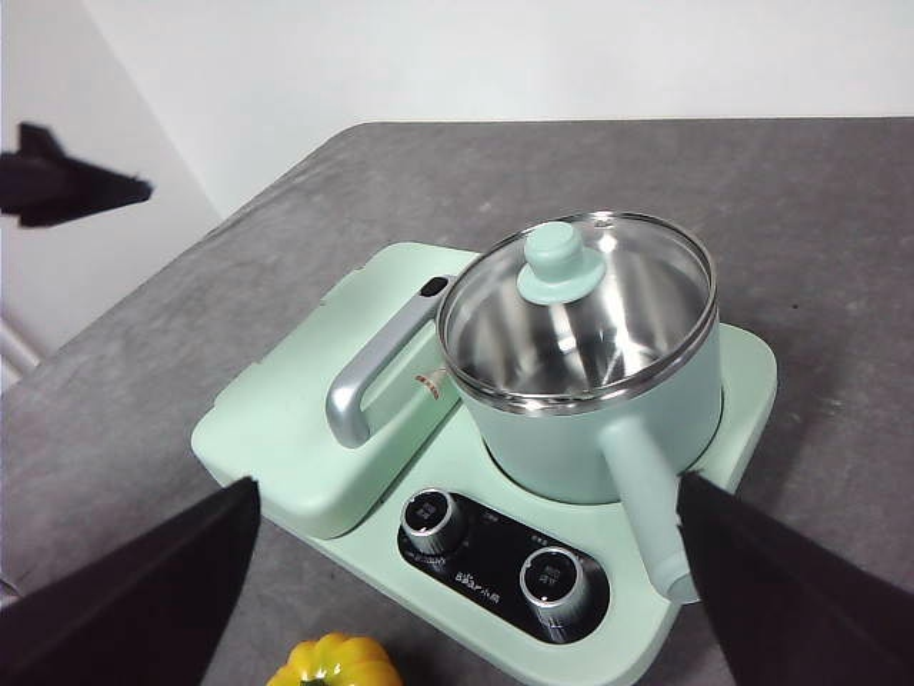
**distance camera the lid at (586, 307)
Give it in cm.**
Estimated at 35.2 cm.

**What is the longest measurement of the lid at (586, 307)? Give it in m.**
I make the lid at (586, 307) about 0.155 m.

